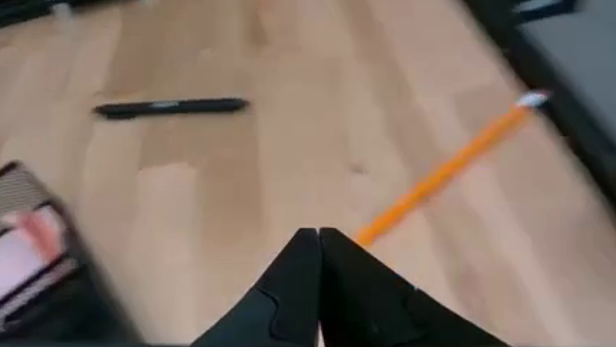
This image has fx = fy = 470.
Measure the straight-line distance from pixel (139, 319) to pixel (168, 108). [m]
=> 0.183
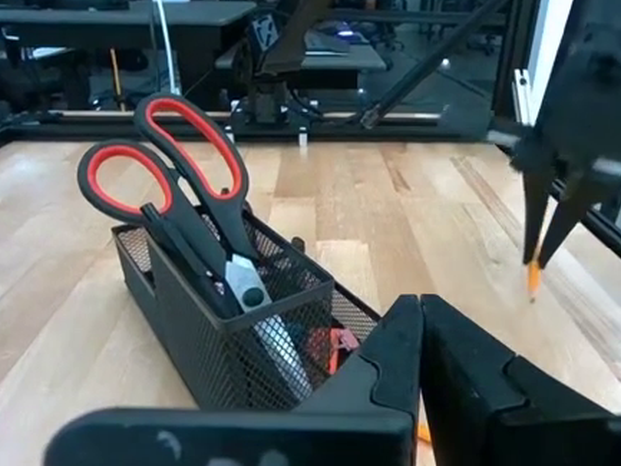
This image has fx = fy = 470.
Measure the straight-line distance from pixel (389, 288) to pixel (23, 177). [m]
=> 0.476
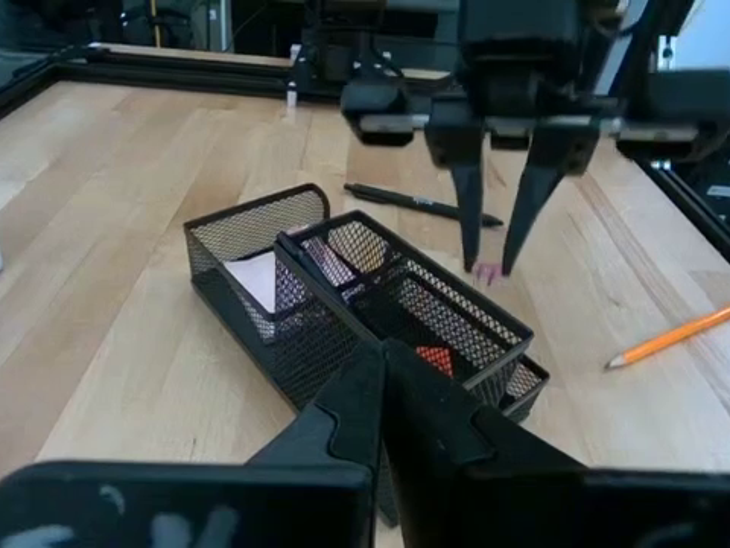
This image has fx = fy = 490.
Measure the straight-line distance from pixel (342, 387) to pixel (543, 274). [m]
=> 0.348
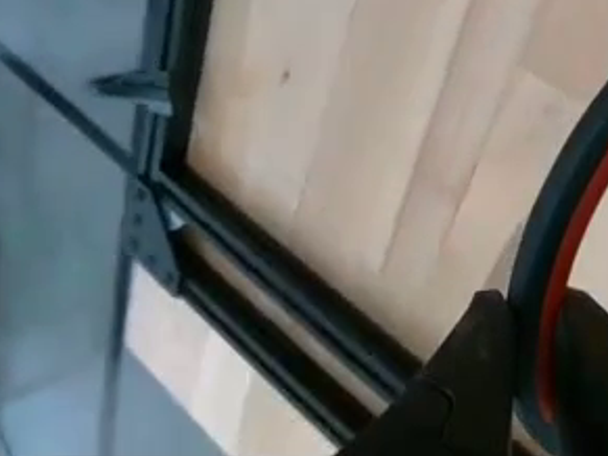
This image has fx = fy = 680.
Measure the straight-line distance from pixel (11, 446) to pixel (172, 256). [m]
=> 3.444
